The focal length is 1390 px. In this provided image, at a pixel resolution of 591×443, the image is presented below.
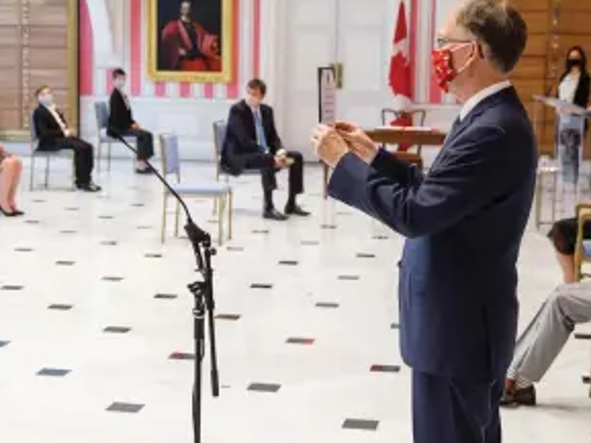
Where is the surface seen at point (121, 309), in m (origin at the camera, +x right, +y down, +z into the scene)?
(-1.05, 0.53, 8.31)

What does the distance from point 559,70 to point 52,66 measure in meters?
6.99

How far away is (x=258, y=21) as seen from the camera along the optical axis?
61.4 ft

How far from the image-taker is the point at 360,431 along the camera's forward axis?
5.75 m

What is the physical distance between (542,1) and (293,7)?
133 inches

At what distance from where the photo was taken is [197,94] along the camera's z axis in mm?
18906

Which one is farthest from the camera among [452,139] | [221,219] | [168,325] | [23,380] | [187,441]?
[221,219]

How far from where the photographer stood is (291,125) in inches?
745

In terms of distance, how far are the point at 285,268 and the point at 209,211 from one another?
3377 mm

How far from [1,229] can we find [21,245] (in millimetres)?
978

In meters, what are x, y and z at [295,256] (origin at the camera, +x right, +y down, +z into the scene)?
(0.00, 0.26, 10.52)

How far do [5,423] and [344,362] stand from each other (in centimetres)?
197

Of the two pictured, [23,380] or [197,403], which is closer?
[197,403]

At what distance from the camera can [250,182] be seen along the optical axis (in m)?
16.1

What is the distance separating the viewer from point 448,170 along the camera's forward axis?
3.34m

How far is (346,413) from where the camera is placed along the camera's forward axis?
6.03 meters

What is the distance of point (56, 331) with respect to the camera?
7.63 metres

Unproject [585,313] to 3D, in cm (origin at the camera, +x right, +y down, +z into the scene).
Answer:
(122, 39, 594)

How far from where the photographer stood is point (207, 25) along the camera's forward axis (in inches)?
740

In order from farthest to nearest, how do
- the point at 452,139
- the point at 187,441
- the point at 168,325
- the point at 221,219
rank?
the point at 221,219 → the point at 168,325 → the point at 187,441 → the point at 452,139

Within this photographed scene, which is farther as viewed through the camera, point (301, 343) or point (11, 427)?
point (301, 343)

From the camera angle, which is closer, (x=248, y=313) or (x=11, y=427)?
(x=11, y=427)

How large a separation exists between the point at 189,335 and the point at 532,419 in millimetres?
2276
